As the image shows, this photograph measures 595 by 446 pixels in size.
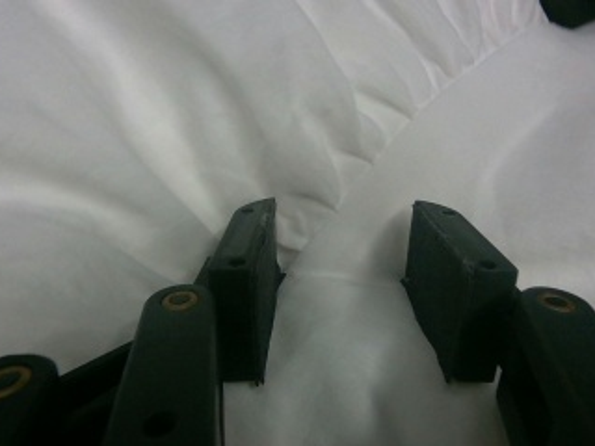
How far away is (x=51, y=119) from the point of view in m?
0.108

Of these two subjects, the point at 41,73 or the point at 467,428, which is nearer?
the point at 467,428

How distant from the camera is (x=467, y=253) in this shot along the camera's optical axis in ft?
0.248

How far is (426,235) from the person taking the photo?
3.59 inches

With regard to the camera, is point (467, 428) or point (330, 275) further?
point (330, 275)

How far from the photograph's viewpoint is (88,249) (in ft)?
0.331

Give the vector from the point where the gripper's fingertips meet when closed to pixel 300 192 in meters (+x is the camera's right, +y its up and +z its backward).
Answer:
(-0.011, 0.017, -0.010)

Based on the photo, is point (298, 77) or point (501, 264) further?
point (298, 77)

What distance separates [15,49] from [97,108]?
0.023m

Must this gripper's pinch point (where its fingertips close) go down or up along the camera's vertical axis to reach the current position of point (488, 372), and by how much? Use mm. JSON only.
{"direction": "down", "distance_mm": 21}

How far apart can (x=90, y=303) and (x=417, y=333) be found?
0.259 feet

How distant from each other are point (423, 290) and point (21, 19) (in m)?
0.122

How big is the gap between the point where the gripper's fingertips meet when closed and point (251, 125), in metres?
0.046

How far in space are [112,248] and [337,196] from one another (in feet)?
0.216

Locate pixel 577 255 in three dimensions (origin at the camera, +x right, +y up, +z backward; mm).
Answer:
(90, -10, -127)

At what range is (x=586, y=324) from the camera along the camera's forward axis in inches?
2.47

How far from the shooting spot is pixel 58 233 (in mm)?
100

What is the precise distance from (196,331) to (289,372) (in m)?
0.033

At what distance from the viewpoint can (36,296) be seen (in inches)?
3.76

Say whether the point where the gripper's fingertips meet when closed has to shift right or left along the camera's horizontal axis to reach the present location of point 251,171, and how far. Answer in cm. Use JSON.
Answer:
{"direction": "left", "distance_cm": 2.6}

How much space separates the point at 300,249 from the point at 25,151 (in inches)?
3.00

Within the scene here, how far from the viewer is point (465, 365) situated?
0.251ft

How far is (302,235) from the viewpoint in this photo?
0.119 metres

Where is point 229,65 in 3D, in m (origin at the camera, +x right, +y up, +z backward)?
(-0.021, 0.049, -0.125)

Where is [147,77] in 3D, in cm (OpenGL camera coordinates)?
(-4.4, 4.3, -11.9)
